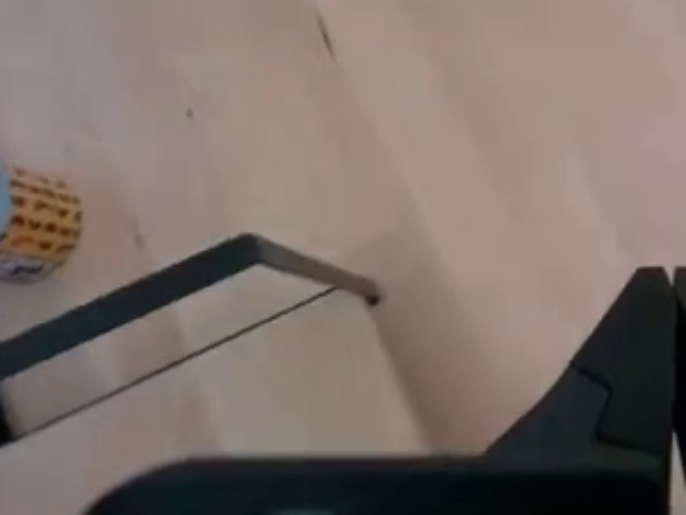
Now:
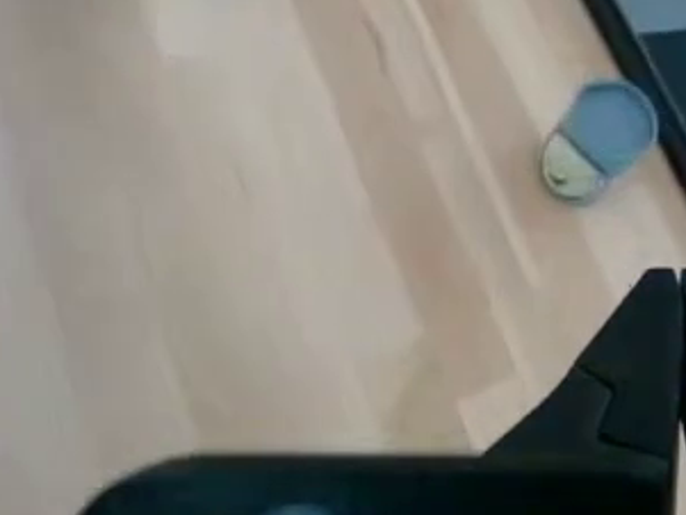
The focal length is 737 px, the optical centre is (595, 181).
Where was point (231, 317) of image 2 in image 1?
[635, 147]
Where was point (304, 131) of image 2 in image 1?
out of view
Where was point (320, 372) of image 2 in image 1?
out of view
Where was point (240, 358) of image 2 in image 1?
[652, 187]
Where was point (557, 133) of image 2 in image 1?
out of view
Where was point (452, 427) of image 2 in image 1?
out of view
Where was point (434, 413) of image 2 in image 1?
out of view
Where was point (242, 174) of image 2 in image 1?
out of view
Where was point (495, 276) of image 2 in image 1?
out of view
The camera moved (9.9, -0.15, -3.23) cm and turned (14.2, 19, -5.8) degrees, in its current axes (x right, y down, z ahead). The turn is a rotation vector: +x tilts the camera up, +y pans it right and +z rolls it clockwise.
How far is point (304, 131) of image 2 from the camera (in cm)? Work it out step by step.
Same point in image 1: out of view, so can't triangulate
Estimated depth ≈ 51.1 cm
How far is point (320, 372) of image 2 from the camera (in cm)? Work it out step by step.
Same point in image 1: out of view, so can't triangulate
Estimated depth ≈ 44.9 cm
